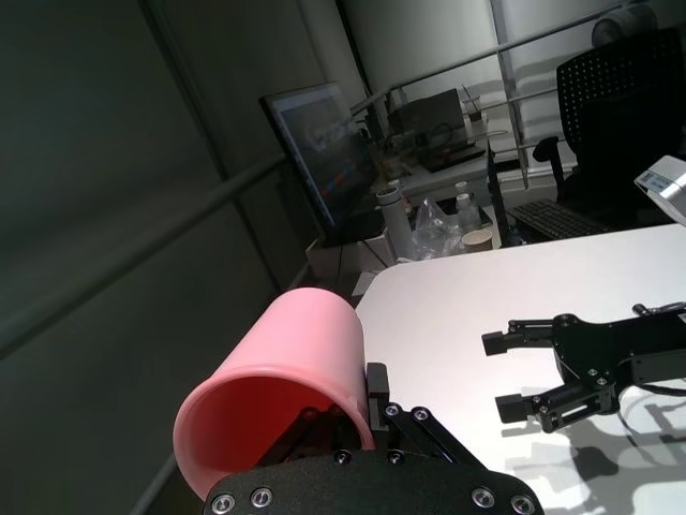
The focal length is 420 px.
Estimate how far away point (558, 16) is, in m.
2.55
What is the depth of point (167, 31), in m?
1.23
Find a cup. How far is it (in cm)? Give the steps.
Pixel: (477, 240)
Edge pixels: (463, 243), (492, 238)
Apparent span = √((492 - 463)² + (243 - 238)²) = 29 px
True span ≈ 6.8 cm
Depth = focal length · true span / apparent span = 420 · 6.8 / 29 = 98.5 cm
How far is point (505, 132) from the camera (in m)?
2.95
